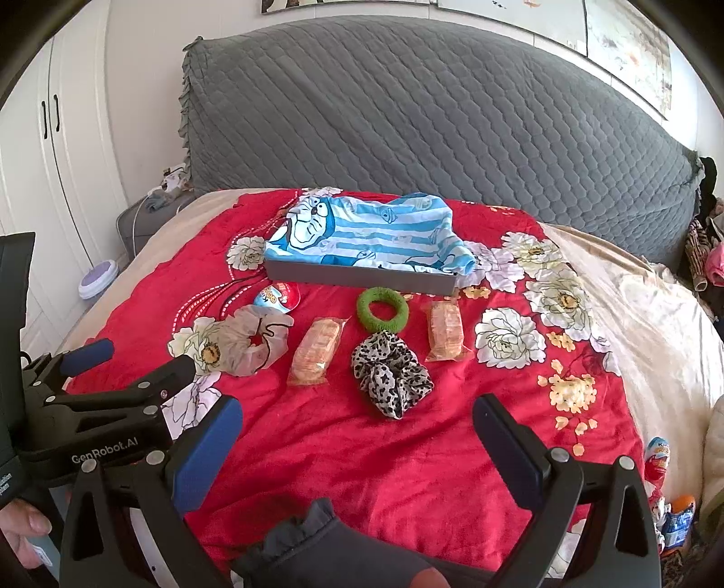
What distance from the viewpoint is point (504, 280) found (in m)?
0.408

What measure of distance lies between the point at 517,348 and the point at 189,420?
41.0 centimetres

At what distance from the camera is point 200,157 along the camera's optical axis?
713mm

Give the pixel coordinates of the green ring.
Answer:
(383, 310)

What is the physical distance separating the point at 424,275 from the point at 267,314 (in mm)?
220

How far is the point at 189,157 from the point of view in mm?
721

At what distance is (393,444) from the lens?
241mm

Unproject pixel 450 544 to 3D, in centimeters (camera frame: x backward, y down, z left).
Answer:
(-17.5, 20.4, -8.1)

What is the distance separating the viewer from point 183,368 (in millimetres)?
138

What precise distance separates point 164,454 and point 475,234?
1.933ft

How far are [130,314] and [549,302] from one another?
69.1cm

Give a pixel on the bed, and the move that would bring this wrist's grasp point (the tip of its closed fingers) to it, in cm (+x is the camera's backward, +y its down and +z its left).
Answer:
(316, 452), offset (-11.0, 9.3, 4.2)

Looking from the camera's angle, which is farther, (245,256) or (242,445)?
(245,256)

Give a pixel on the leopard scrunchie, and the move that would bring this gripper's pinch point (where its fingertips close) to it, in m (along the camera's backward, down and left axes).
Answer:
(391,372), offset (-0.138, 0.019, -0.029)

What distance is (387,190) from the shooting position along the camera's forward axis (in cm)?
74.0

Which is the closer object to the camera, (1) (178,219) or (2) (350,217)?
(2) (350,217)

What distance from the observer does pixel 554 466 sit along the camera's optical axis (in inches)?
2.31

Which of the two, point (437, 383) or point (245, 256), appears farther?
point (245, 256)

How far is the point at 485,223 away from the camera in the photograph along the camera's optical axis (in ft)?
1.813

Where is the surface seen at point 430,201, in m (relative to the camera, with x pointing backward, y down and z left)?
(-0.510, -0.229, -0.140)
